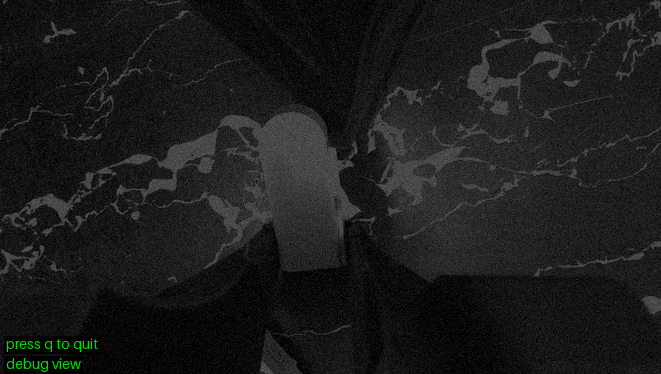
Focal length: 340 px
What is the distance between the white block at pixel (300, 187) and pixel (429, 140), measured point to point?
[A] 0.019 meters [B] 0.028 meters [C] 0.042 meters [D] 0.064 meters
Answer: D
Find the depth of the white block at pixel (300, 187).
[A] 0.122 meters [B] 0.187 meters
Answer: A
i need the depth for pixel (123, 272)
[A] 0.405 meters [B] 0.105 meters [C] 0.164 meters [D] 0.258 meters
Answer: C
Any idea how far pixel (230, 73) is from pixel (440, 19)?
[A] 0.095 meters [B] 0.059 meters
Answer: A
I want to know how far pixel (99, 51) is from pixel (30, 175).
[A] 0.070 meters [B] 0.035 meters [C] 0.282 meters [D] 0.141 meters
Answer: A
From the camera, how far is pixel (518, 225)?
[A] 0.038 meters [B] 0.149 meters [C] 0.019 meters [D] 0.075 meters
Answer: B
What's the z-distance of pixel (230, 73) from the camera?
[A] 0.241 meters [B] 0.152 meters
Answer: B
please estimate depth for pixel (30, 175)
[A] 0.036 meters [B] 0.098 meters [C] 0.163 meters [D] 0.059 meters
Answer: C
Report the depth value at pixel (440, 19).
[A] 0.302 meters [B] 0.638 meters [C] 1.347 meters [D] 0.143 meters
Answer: D
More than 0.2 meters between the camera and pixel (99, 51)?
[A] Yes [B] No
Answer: B
